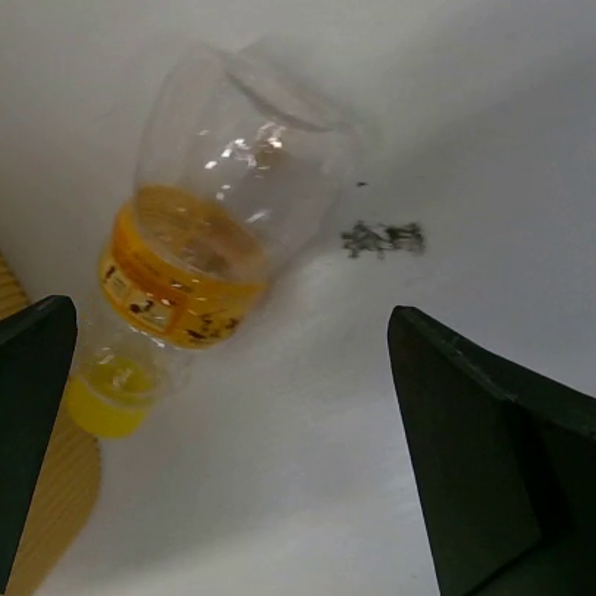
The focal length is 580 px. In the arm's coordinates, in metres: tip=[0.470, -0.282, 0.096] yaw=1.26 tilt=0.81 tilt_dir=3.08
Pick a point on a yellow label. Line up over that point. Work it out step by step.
Yellow label: pixel (191, 303)
Spot straight below the gripper: (272, 282)
Error right in the picture ≈ -0.020 m
Error up in the picture ≈ -0.003 m
Picture right, in the arm's axes = (cos(yaw), sin(yaw)) = (cos(1.26), sin(1.26)) = (0.306, 0.952)
Picture up, in the arm's axes = (-sin(yaw), cos(yaw)) = (-0.952, 0.306)
Move = error right × picture right + error up × picture up = -0.020 × (0.306, 0.952) + (-0.003) × (-0.952, 0.306) = (-0.003, -0.020) m
Target = tip + move = (0.470, -0.282) + (-0.003, -0.020) = (0.467, -0.302) m
Distance to move = √((-0.003)² + (-0.020)²) = 0.02022 m
Lined up already (within 0.02 m)? 0.02022 ≥ 0.02, so no
